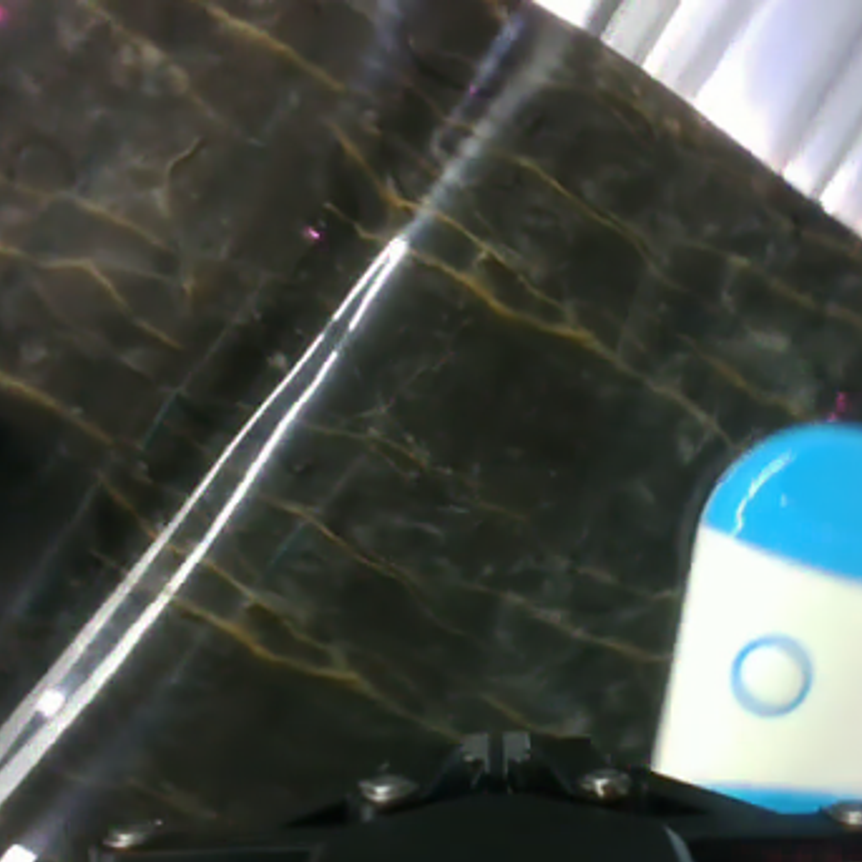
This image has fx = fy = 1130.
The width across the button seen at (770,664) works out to 2.7 cm.
